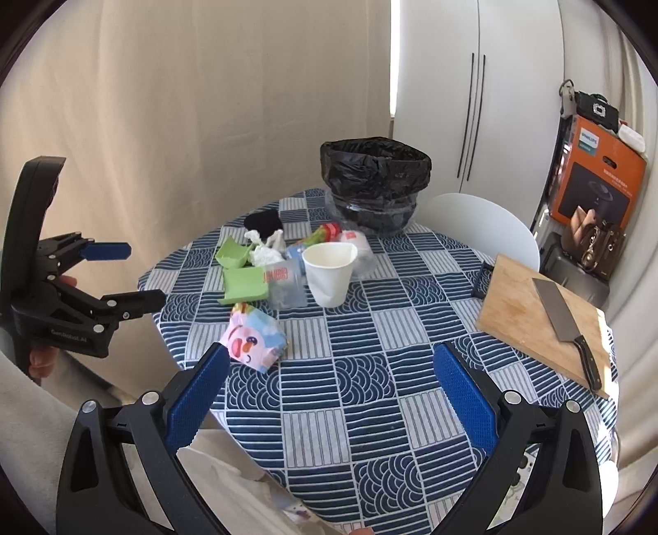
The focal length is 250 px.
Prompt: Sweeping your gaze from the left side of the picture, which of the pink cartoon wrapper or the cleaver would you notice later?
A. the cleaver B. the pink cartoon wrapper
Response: A.

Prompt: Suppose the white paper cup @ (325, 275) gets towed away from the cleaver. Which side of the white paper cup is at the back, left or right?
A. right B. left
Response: A.

